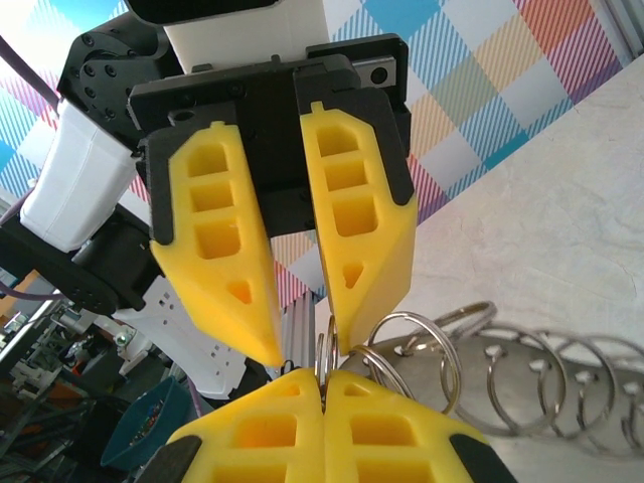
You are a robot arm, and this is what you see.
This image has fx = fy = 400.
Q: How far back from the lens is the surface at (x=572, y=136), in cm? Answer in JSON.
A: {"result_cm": 58.4}
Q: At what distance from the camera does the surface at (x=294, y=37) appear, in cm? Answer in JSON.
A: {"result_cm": 14.5}
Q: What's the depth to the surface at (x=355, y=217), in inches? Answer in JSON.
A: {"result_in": 4.0}
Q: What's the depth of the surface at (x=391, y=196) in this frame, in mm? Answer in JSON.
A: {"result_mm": 100}
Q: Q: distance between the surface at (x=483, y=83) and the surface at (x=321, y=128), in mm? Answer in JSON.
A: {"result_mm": 670}
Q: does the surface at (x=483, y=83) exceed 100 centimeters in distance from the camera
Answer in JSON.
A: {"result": false}
